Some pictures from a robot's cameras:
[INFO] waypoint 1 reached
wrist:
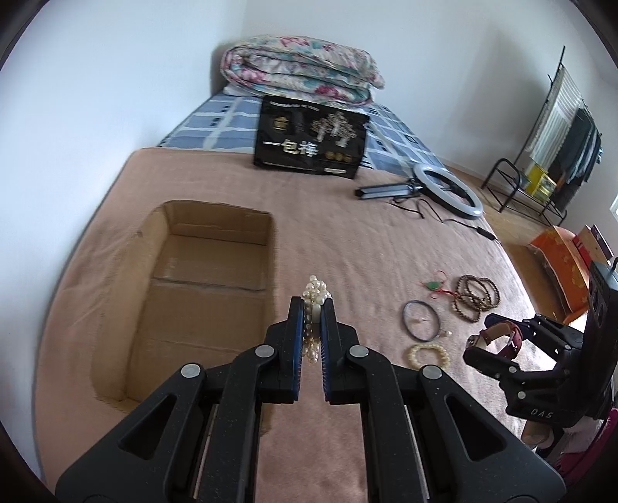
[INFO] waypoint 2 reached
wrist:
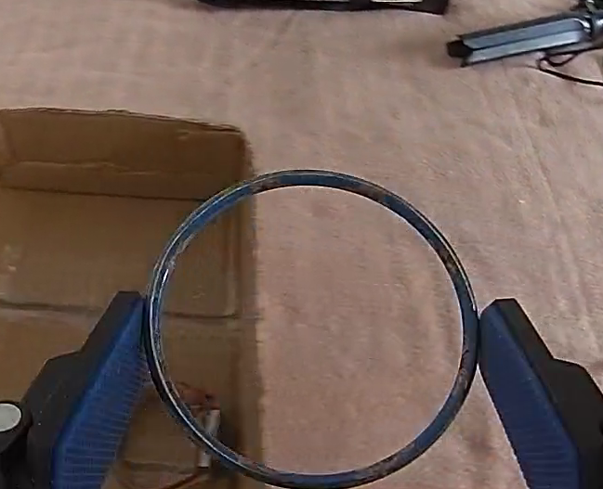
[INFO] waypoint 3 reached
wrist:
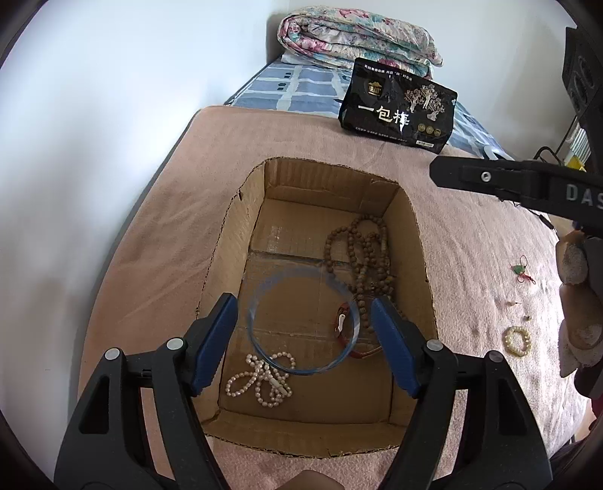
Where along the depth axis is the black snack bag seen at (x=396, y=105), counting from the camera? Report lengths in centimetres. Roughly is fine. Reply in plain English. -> That's 37 cm.
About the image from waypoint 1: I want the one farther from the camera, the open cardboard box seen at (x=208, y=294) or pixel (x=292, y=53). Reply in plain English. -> Pixel (x=292, y=53) is more distant.
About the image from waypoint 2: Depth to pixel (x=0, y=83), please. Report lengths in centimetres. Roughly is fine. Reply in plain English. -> Close to 38 cm.
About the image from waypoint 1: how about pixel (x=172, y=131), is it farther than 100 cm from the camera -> no
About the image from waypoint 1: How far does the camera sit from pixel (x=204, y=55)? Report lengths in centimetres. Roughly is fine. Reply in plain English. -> Pixel (x=204, y=55) sits about 65 cm away.
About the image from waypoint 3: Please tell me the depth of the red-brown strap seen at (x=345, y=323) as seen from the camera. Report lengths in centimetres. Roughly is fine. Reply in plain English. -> The camera is 20 cm from the red-brown strap seen at (x=345, y=323).
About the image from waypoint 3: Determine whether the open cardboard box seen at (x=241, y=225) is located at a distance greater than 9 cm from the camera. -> yes
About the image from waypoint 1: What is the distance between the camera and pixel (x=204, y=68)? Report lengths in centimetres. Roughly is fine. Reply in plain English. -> Its depth is about 70 cm.
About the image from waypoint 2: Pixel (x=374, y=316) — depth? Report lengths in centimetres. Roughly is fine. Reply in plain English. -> That's 31 cm.
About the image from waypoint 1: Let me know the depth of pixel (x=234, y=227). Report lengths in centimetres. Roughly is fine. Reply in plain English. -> The depth is 32 cm.
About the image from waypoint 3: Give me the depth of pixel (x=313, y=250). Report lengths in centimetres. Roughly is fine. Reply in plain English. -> It's roughly 25 cm from the lens.
